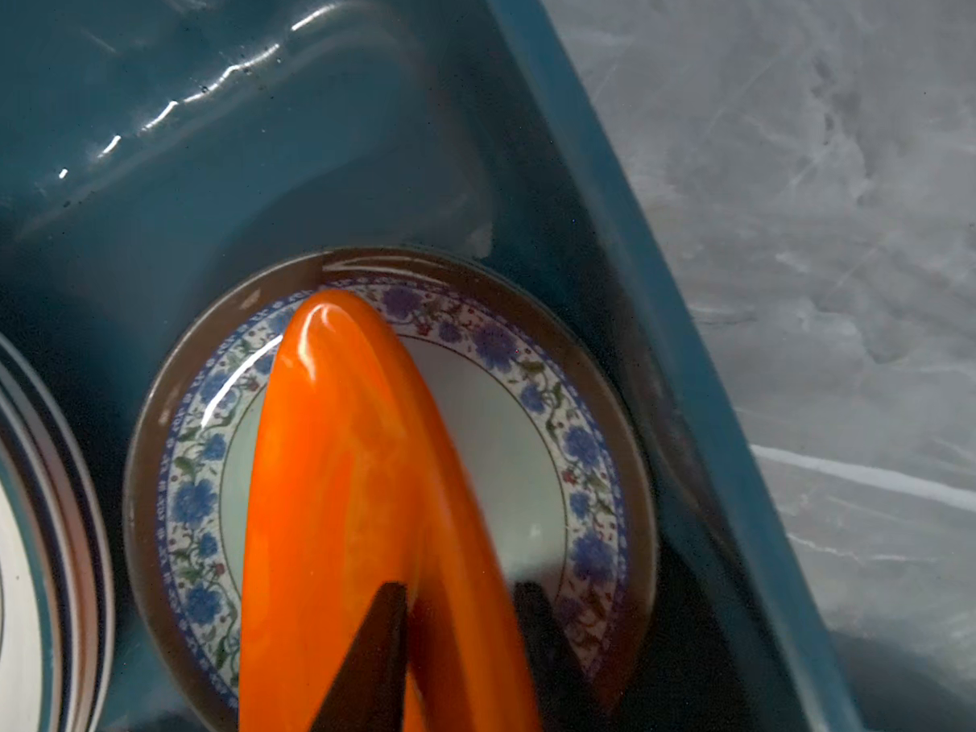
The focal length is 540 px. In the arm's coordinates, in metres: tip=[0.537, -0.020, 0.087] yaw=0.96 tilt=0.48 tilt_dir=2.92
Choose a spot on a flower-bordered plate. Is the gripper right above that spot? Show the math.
Flower-bordered plate: at (539, 470)
Spot straight below the gripper: (452, 610)
Offset right in the picture ≈ 0.012 m
Offset up in the picture ≈ 0.005 m
Picture right, in the arm's axes = (cos(yaw), sin(yaw)) = (cos(0.96), sin(0.96)) = (0.574, 0.819)
Picture up, in the arm's axes = (-sin(yaw), cos(yaw)) = (-0.819, 0.574)
Move = offset right × picture right + offset up × picture up = 0.012 × (0.574, 0.819) + 0.005 × (-0.819, 0.574) = (0.003, 0.013) m
New position = tip + move = (0.537, -0.020) + (0.003, 0.013) = (0.540, -0.007) m
Length of the move = √(0.003² + 0.013²) = 0.013 m
Lined up (within 0.02 m)? 0.013 < 0.02, so yes
